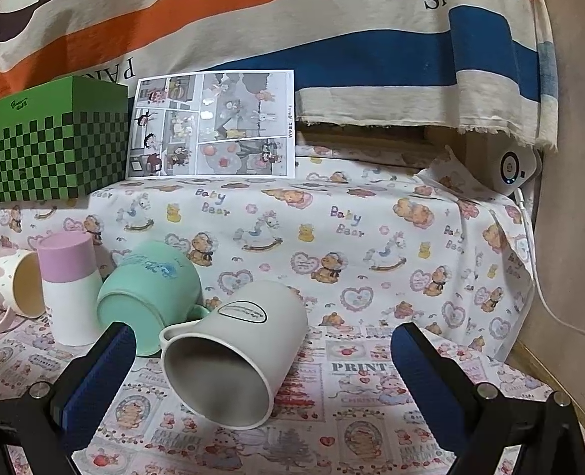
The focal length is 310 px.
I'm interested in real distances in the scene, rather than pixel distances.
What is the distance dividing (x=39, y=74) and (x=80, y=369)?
45.2cm

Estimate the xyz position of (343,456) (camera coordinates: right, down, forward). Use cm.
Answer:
(3.8, 14.8, 16.8)

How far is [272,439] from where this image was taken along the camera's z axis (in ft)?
0.598

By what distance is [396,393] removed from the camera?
0.755 feet

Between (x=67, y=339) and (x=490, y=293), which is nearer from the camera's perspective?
(x=67, y=339)

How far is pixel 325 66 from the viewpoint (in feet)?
1.107

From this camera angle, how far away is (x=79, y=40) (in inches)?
11.17

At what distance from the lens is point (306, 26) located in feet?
1.051

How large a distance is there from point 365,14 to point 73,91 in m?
0.320

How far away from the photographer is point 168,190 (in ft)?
0.954

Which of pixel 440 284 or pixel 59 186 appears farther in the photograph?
pixel 440 284

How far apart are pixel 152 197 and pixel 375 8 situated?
0.318 metres

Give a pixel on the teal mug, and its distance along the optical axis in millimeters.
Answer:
(146, 293), 229 millimeters

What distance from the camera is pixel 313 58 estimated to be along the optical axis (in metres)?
0.346

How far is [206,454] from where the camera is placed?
0.162 metres

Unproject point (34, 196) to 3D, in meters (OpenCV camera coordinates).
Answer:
(-0.289, -0.047, 0.255)

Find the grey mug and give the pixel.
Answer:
[236,356]

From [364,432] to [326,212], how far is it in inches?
7.70

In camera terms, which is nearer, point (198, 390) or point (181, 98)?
point (198, 390)
